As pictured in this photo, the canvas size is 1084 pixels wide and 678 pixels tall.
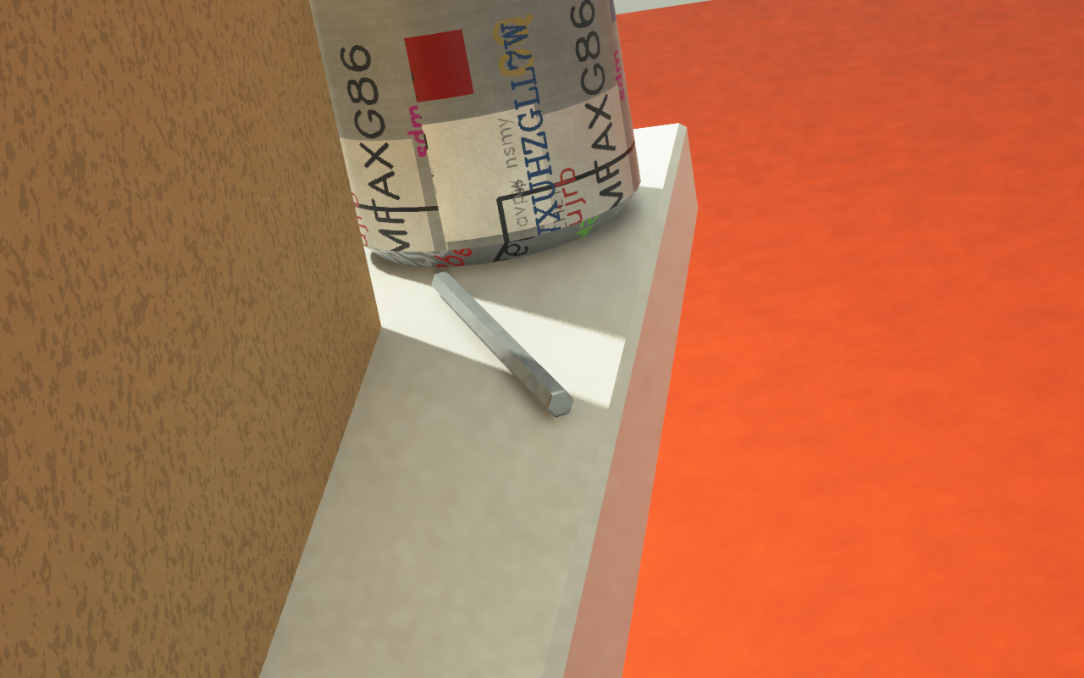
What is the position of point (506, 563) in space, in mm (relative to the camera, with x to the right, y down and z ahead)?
(-5, 32, 215)

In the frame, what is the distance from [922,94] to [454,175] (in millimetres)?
2861

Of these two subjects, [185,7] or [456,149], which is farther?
[456,149]

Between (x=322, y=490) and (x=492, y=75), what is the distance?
0.398 ft

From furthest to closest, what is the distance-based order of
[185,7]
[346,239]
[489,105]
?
1. [489,105]
2. [346,239]
3. [185,7]

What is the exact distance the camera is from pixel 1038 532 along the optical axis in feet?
4.573

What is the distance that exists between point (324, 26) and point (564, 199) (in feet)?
0.221

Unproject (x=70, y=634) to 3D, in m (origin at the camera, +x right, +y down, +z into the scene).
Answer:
(-0.045, 0.028, 0.141)

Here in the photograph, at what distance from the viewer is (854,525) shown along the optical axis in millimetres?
1465

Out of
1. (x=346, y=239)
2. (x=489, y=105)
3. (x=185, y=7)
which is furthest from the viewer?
(x=489, y=105)

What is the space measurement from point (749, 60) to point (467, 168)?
11.269 feet

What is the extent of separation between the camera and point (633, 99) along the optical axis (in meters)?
3.477

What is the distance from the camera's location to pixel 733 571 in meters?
1.422

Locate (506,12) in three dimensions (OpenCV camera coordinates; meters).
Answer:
(-0.008, -0.072, 0.328)

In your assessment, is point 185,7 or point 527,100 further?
point 527,100

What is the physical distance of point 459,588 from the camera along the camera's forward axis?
0.692ft

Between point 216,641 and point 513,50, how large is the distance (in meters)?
0.183

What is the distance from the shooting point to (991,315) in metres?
1.900

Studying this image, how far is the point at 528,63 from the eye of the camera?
0.334 metres

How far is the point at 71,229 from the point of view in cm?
15.7

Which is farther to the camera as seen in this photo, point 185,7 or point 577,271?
point 577,271

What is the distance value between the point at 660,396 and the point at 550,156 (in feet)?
0.207

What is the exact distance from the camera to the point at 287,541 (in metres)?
0.222
